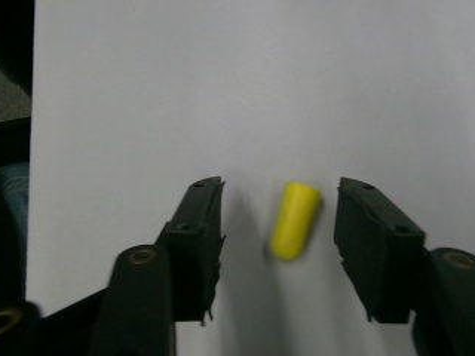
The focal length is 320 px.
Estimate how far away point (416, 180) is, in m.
0.115
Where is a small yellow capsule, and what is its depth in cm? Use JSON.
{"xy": [302, 196], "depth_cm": 10.4}
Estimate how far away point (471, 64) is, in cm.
12.6
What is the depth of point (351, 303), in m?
0.106
